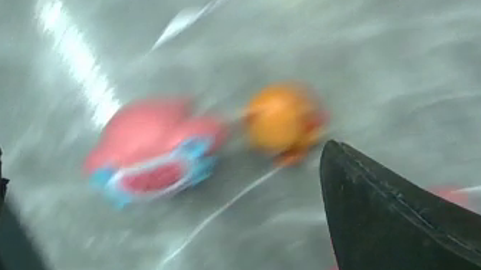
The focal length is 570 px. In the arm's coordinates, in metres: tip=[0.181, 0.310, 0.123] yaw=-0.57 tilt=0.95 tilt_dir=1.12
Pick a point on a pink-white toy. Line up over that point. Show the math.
Pink-white toy: at (155, 151)
Going straight down, the gripper lands at: (194, 146)
Offset right in the picture: about -0.014 m
Offset up in the picture: about -0.002 m
Picture right, in the arm's axes = (cos(yaw), sin(yaw)) = (cos(-0.57), sin(-0.57)) = (0.842, -0.540)
Picture up, in the arm's axes = (-sin(yaw), cos(yaw)) = (0.540, 0.842)
Move = offset right * picture right + offset up * picture up = -0.014 * (0.842, -0.540) + (-0.002) * (0.540, 0.842) = (-0.013, 0.006) m
New position = tip + move = (0.181, 0.310) + (-0.013, 0.006) = (0.168, 0.316) m
Length of the move = sqrt((-0.013)^2 + 0.006^2) = 0.014 m
Lined up already (within 0.02 m)? 0.014 < 0.02, so yes
